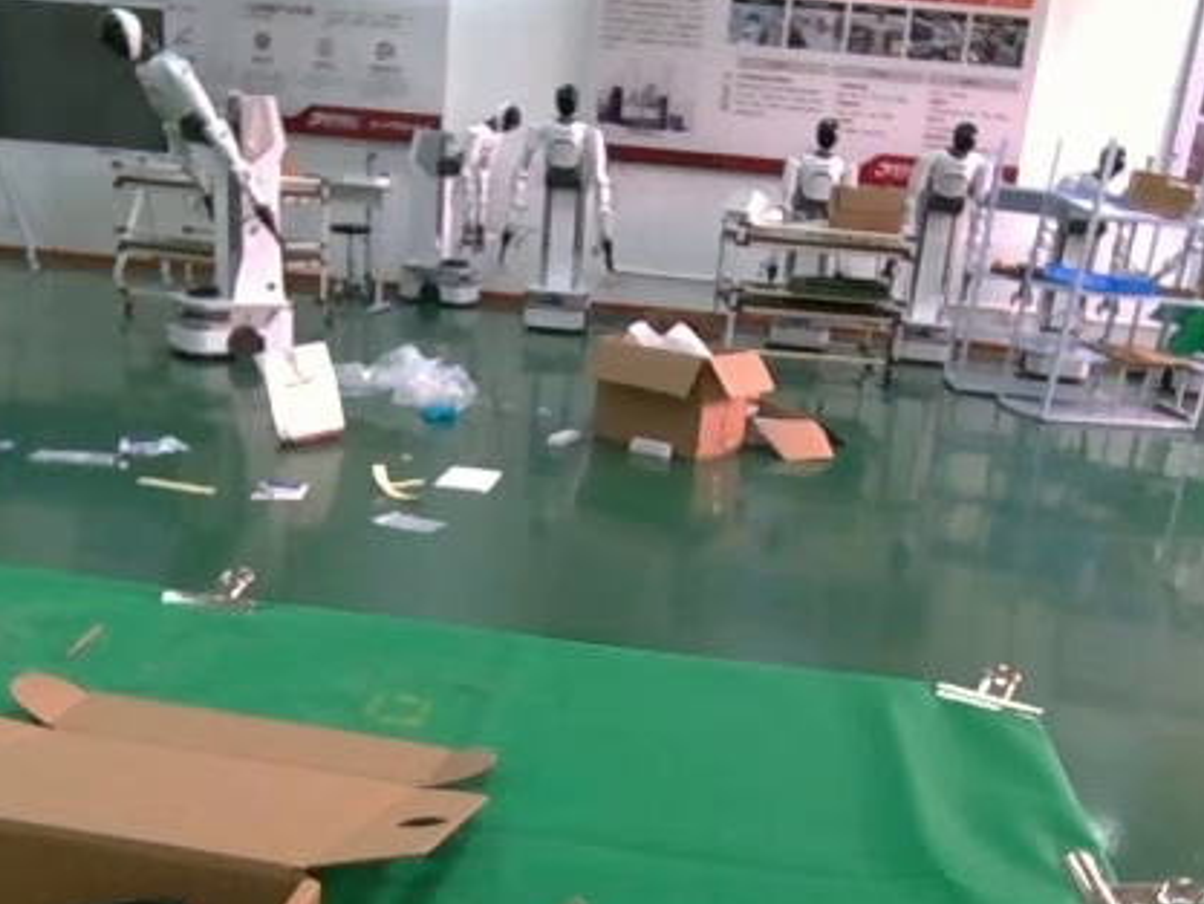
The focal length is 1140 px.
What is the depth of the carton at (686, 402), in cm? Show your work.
True size ≈ 66.0 cm
Edges: (595, 392), (750, 409)
Size in the image = √((750 - 595)² + (409 - 392)²) = 156 px
Depth = focal length × true size / size in the image = 1140 × 66.0 / 156 = 482.3 cm
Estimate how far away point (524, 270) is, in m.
6.893
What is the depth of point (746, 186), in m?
6.599
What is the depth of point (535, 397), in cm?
542.1
